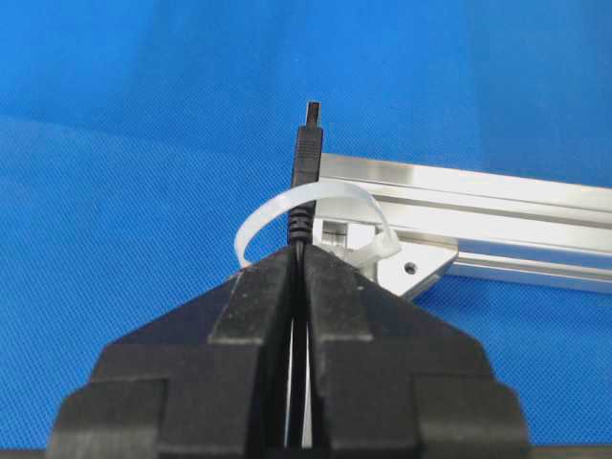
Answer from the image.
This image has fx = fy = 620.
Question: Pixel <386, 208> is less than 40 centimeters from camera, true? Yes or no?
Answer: Yes

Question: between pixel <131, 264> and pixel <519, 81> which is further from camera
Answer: It's pixel <519, 81>.

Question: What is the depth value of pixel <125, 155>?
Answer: 24.5 centimeters.

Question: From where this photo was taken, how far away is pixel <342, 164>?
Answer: Looks like 20.8 centimeters.

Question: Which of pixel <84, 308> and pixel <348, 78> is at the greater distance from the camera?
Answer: Probably pixel <348, 78>.

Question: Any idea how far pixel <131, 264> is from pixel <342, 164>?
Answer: Straight line: 8.3 centimeters.

